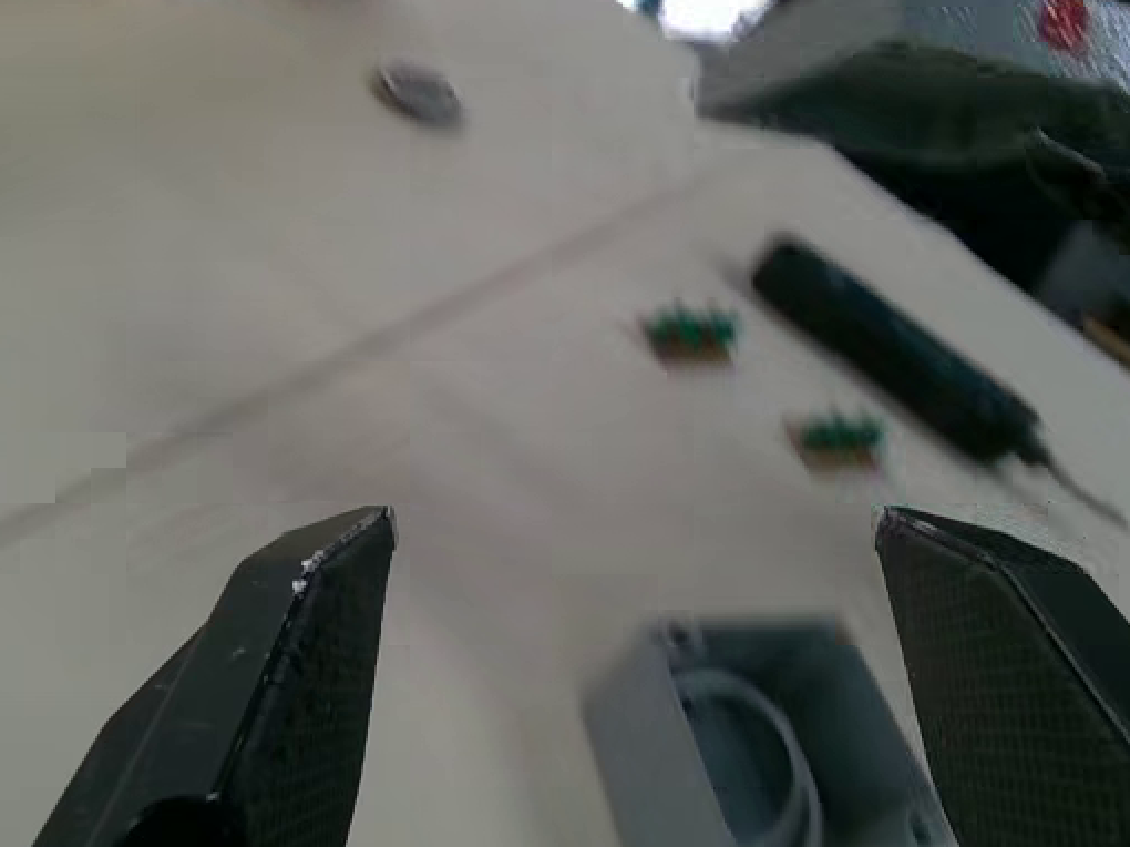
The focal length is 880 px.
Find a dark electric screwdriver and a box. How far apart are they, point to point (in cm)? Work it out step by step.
Dark electric screwdriver: at (900, 360), depth ~ 43.8 cm
Box: at (765, 790), depth ~ 24.2 cm
Gap across the image ~ 18.4 cm
Depth gap = 43.8 - 24.2 = 19.6 cm
Straight-line distance = sqrt(gap across the image**2 + depth gap**2) = sqrt(18.4**2 + 19.6**2) = 26.9 cm
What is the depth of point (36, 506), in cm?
23.5
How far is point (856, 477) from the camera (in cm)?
40.5
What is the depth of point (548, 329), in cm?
39.1
